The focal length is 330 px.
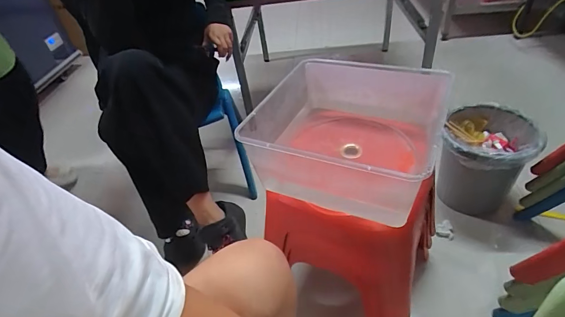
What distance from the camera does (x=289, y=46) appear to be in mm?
2199

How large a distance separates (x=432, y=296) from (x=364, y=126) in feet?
1.800

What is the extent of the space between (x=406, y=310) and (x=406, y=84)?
0.423m

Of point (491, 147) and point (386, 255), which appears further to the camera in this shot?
point (491, 147)

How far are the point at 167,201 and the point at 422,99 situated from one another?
712 millimetres

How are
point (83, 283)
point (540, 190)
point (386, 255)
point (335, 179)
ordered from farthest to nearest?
1. point (540, 190)
2. point (386, 255)
3. point (335, 179)
4. point (83, 283)

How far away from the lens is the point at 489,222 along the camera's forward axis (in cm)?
105.2

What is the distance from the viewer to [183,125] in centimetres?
81.7

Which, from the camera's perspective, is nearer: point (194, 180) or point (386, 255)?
point (386, 255)

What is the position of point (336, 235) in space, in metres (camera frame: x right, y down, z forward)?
(0.098, 0.138, 0.601)

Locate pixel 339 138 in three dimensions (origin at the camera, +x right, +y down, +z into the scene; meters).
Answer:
(0.113, -0.039, 0.658)

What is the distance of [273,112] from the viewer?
630 millimetres

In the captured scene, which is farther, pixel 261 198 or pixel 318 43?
pixel 318 43

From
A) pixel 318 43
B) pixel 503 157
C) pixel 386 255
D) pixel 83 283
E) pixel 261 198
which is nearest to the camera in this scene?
pixel 83 283

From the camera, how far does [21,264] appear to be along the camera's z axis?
0.213m

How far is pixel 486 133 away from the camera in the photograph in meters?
1.031

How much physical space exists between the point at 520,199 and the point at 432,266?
13.10 inches

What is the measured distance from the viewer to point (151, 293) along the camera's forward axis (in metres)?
0.299

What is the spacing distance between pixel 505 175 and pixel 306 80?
684 mm

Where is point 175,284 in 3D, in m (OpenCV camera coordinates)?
(-0.102, 0.120, 0.319)

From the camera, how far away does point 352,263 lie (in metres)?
0.614

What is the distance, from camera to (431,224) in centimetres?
82.8

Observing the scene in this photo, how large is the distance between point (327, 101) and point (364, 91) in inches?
3.19
